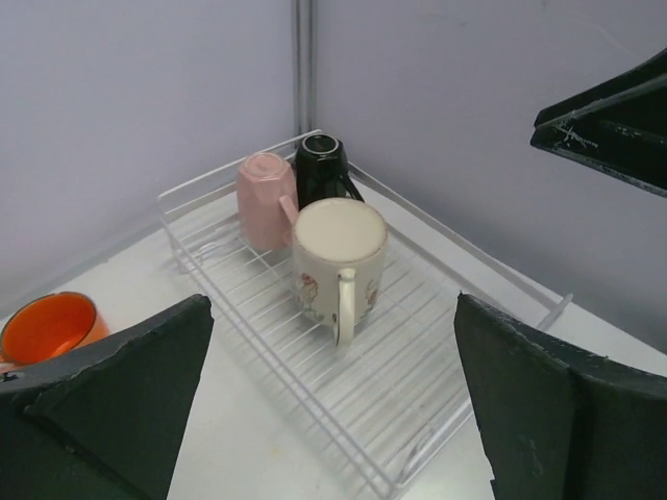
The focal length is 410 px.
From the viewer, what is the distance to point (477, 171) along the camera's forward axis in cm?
61.4

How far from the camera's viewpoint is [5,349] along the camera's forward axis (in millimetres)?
400

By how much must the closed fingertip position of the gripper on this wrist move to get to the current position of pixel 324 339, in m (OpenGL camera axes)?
(-0.012, -0.089, -0.367)

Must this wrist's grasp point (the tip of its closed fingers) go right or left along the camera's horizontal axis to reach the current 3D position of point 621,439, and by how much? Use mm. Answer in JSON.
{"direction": "right", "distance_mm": 44}

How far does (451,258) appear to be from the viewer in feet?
2.030

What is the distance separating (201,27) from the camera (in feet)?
1.820

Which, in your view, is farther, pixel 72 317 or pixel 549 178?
pixel 549 178

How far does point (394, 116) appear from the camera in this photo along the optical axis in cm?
66.3

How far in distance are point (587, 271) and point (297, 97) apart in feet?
1.847

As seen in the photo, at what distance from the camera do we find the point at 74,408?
0.235 ft

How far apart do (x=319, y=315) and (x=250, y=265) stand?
17.3cm

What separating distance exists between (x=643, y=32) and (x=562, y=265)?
0.309 metres

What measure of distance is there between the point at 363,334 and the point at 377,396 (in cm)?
8.2

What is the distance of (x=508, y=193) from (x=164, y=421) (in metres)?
0.590

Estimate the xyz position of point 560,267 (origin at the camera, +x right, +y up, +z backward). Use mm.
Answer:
(336, -19, -603)

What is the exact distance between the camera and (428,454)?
0.427 metres

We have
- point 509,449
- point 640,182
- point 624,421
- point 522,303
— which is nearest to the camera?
point 624,421

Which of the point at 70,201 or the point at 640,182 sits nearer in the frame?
the point at 640,182

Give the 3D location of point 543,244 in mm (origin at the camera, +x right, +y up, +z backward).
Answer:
(311, 15, -602)

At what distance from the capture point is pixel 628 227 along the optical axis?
0.509 m

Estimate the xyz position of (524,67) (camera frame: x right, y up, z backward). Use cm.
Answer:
(23.3, 22.8, -49.3)

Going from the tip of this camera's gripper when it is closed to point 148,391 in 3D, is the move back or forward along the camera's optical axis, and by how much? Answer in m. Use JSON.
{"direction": "back", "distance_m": 0.050}

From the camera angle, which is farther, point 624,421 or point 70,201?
point 70,201

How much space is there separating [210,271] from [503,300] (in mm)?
416

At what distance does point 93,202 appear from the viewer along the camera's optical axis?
1.851 ft

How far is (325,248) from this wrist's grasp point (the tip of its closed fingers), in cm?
26.3

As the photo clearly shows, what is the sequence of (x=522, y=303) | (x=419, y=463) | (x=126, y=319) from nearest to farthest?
(x=419, y=463) < (x=126, y=319) < (x=522, y=303)
